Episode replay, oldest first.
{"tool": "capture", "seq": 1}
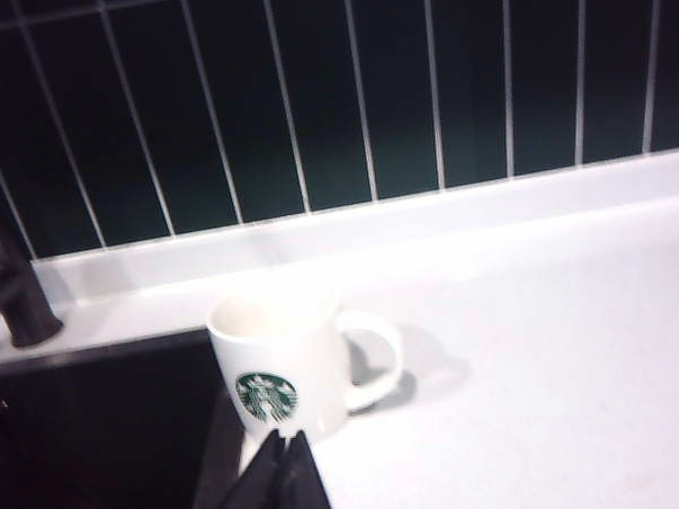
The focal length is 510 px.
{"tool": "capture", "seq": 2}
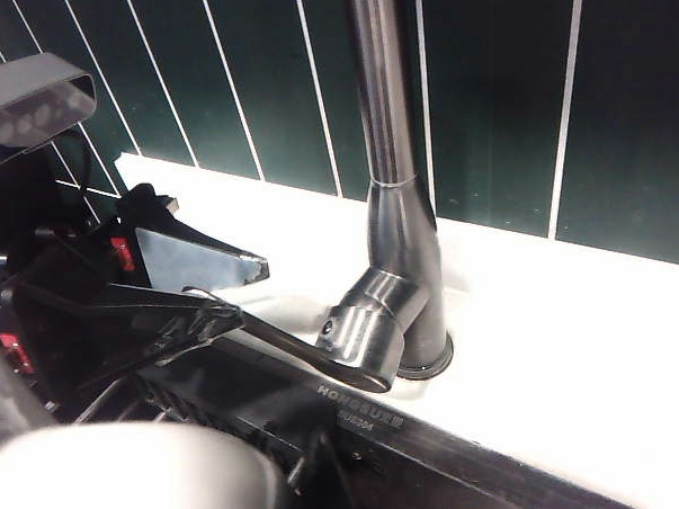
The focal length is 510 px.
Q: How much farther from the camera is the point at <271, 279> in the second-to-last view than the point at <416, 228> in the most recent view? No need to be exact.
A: 10 centimeters
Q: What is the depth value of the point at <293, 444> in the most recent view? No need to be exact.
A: 30 centimeters
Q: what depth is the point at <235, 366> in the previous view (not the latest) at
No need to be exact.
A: 31 centimeters
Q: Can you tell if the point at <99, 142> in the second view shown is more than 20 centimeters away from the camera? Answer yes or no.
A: yes
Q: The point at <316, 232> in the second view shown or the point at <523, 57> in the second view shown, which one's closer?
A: the point at <523, 57> in the second view shown
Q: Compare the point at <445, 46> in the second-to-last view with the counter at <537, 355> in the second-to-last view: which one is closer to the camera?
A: the counter at <537, 355> in the second-to-last view
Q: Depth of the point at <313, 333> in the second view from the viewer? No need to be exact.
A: 37 centimeters
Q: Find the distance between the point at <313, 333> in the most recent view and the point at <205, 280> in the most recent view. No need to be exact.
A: 14 centimeters
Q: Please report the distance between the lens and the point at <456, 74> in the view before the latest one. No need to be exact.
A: 53 centimeters
